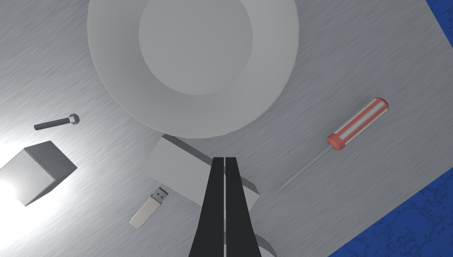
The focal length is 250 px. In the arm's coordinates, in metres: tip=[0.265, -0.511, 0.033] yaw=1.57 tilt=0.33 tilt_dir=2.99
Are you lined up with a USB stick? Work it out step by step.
USB stick: at (148, 208)
Where the gripper would land: (219, 137)
Error right in the picture ≈ -0.077 m
Error up in the picture ≈ -0.074 m
Picture right, in the arm's axes = (cos(yaw), sin(yaw)) = (cos(1.57), sin(1.57)) = (0.001, 1.000)
Picture up, in the arm's axes = (-sin(yaw), cos(yaw)) = (-1.000, 0.001)
Move = error right × picture right + error up × picture up = -0.077 × (0.001, 1.000) + (-0.074) × (-1.000, 0.001) = (0.074, -0.077) m
Target = tip + move = (0.265, -0.511) + (0.074, -0.077) = (0.339, -0.588) m
Length of the move = √(0.074² + (-0.077)²) = 0.107 m
Lined up (within 0.02 m)? 0.107 ≥ 0.02, so no
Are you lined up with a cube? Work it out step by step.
Cube: at (36, 172)
Where the gripper would land: (219, 137)
Error right in the picture ≈ -0.166 m
Error up in the picture ≈ -0.023 m
Picture right, in the arm's axes = (cos(yaw), sin(yaw)) = (cos(1.57), sin(1.57)) = (0.001, 1.000)
Picture up, in the arm's axes = (-sin(yaw), cos(yaw)) = (-1.000, 0.001)
Move = error right × picture right + error up × picture up = -0.166 × (0.001, 1.000) + (-0.023) × (-1.000, 0.001) = (0.023, -0.166) m
Target = tip + move = (0.265, -0.511) + (0.023, -0.166) = (0.288, -0.677) m
Length of the move = √(0.023² + (-0.166)²) = 0.168 m
Lined up (within 0.02 m)? 0.168 ≥ 0.02, so no
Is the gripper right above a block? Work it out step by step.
Block: at (187, 171)
Where the gripper would land: (219, 137)
Error right in the picture ≈ -0.032 m
Error up in the picture ≈ -0.027 m
Picture right, in the arm's axes = (cos(yaw), sin(yaw)) = (cos(1.57), sin(1.57)) = (0.001, 1.000)
Picture up, in the arm's axes = (-sin(yaw), cos(yaw)) = (-1.000, 0.001)
Move = error right × picture right + error up × picture up = -0.032 × (0.001, 1.000) + (-0.027) × (-1.000, 0.001) = (0.027, -0.032) m
Target = tip + move = (0.265, -0.511) + (0.027, -0.032) = (0.292, -0.543) m
Length of the move = √(0.027² + (-0.032)²) = 0.042 m
Lined up (within 0.02 m)? 0.042 ≥ 0.02, so no
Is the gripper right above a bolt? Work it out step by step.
Bolt: at (70, 119)
Where the gripper would land: (219, 137)
Error right in the picture ≈ -0.148 m
Error up in the picture ≈ 0.022 m
Picture right, in the arm's axes = (cos(yaw), sin(yaw)) = (cos(1.57), sin(1.57)) = (0.001, 1.000)
Picture up, in the arm's axes = (-sin(yaw), cos(yaw)) = (-1.000, 0.001)
Move = error right × picture right + error up × picture up = -0.148 × (0.001, 1.000) + 0.022 × (-1.000, 0.001) = (-0.022, -0.148) m
Target = tip + move = (0.265, -0.511) + (-0.022, -0.148) = (0.243, -0.659) m
Length of the move = √((-0.022)² + (-0.148)²) = 0.150 m
Lined up (within 0.02 m)? 0.150 ≥ 0.02, so no
